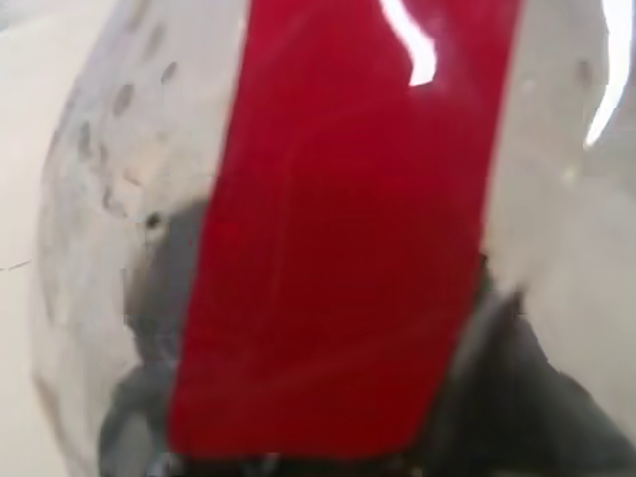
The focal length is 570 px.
Operator: How far do you reckon the spot at pixel column 117, row 292 is from the spot at pixel column 622, row 321?
a) 69 mm
b) 35 mm
c) 136 mm
d) 18 mm
Robot: c) 136 mm
Operator: Depth estimate for the spot at pixel column 197, row 154, please.
a) 105 mm
b) 162 mm
c) 68 mm
d) 44 mm
Robot: b) 162 mm
Operator: distance camera the spot at pixel column 625, row 300
a) 166 mm
b) 345 mm
Robot: a) 166 mm
Operator: What's the camera depth reading for the spot at pixel column 108, row 335?
a) 36 mm
b) 263 mm
c) 70 mm
d) 136 mm
Robot: d) 136 mm
Operator: How far off is the spot at pixel column 3, row 266 from whoever took this picture?
a) 1607 mm
b) 458 mm
c) 858 mm
d) 244 mm
Robot: d) 244 mm
Operator: The spot at pixel column 117, row 292 is how far from the camera?
a) 67 mm
b) 31 mm
c) 142 mm
d) 15 mm
Robot: c) 142 mm
